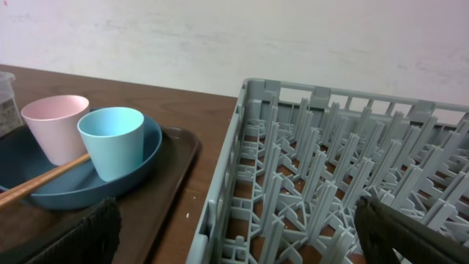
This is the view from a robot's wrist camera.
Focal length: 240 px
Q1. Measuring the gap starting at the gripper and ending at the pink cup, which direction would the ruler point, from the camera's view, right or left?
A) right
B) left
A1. B) left

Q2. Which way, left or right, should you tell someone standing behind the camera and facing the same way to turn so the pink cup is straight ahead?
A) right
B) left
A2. B) left

